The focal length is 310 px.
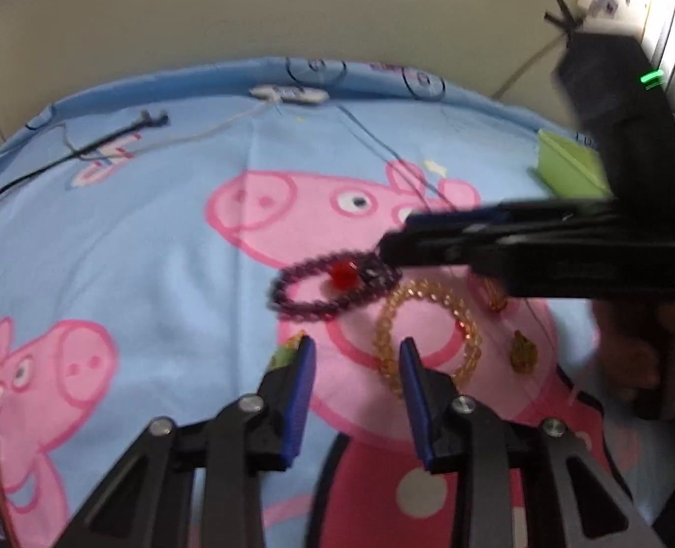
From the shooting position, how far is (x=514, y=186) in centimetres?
27.9

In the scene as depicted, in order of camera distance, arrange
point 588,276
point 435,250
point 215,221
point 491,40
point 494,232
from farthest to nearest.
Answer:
point 491,40 > point 215,221 > point 435,250 > point 494,232 > point 588,276

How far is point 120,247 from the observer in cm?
16.0

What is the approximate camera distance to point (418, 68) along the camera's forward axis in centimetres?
37.7

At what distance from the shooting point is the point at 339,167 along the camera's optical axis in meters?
0.243

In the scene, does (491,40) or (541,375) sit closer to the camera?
(541,375)

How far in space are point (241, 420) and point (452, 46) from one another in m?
0.518

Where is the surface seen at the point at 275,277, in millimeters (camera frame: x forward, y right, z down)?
(163, -33, 2)

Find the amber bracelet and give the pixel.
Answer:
(425, 334)

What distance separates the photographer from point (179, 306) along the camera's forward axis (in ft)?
0.465

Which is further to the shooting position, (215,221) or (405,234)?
(215,221)

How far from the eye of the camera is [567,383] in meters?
0.137

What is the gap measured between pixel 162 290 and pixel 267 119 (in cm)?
23.0

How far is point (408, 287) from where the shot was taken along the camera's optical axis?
170 mm

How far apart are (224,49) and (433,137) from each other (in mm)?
303

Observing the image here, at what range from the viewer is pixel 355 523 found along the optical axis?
0.091 metres

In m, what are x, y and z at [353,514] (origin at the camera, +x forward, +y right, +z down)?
(0.094, 0.005, 0.096)

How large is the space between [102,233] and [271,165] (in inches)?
5.60
